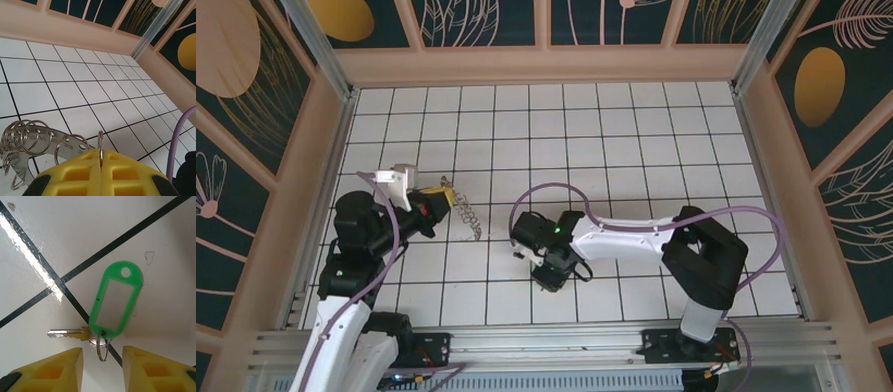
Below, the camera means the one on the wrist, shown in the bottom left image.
the key @ column 66, row 334 sideways distance from gripper - left by 2.3 centimetres
the key @ column 66, row 334 along-axis offset from the fingertips - 1.5 centimetres
EE-frame vertical error the key @ column 66, row 334 - up by 0.3 centimetres
